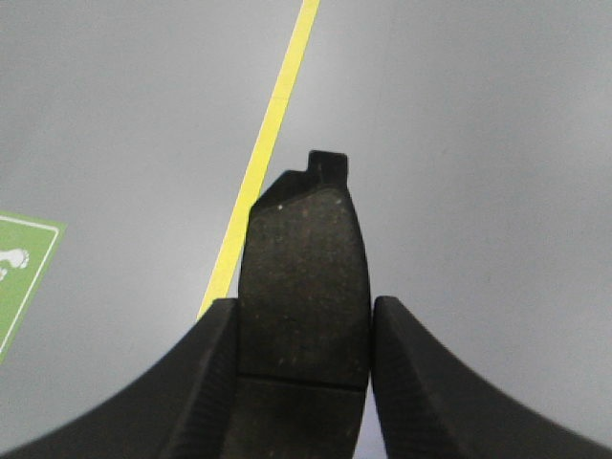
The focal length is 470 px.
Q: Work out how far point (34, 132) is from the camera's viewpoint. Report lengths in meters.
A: It's roughly 1.488 meters from the lens.
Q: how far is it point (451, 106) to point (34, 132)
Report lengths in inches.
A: That's roughly 49.8 inches.
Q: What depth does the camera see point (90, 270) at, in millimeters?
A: Maybe 1260 millimeters.
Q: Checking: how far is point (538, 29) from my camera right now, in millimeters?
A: Looks like 1387 millimeters.
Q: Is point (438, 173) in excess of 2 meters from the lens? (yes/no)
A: No.
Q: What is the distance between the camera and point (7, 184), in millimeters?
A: Somewhere near 1417 millimeters.
